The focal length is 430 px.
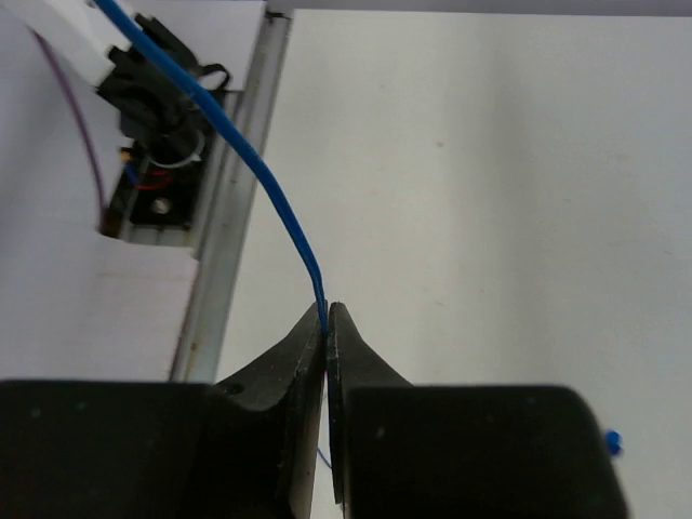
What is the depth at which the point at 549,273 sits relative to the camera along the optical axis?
0.417 m

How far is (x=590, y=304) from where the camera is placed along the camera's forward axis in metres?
0.402

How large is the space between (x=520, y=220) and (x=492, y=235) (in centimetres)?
3.7

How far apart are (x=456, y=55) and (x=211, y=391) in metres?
0.610

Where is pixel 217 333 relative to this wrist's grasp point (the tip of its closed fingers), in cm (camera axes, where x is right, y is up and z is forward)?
(-11.4, -4.7, 24.7)

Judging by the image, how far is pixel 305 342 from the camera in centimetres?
10.4

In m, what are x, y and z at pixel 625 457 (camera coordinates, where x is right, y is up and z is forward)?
(0.230, -0.158, 0.345)

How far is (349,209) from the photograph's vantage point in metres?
0.452

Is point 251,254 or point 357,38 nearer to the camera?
point 251,254

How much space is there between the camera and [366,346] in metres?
0.102

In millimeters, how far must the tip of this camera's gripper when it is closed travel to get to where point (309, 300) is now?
262

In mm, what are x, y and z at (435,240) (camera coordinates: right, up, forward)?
(91, 26, 435)

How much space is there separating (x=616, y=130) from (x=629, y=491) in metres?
0.385

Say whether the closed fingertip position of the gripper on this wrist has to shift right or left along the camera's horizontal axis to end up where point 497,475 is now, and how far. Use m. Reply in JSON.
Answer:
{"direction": "right", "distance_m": 0.017}

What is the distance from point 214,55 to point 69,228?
0.948 feet

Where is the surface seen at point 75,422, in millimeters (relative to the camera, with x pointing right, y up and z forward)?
(-21, -12, 32)

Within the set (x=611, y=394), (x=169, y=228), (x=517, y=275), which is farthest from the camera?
(x=169, y=228)

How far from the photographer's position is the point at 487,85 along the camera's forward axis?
1.725 ft

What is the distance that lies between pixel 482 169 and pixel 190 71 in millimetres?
325

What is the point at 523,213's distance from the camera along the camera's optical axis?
0.446m

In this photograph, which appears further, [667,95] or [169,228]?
[667,95]

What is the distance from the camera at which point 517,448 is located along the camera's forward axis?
31mm

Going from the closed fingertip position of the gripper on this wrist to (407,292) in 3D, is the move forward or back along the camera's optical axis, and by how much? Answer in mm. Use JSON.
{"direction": "forward", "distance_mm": 261}

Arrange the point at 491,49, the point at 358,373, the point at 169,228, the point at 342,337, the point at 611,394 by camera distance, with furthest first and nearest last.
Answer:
the point at 491,49 → the point at 169,228 → the point at 611,394 → the point at 342,337 → the point at 358,373

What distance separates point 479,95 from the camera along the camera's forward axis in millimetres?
520

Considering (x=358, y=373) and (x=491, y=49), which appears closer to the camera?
(x=358, y=373)

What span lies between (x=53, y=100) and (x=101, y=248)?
242 mm
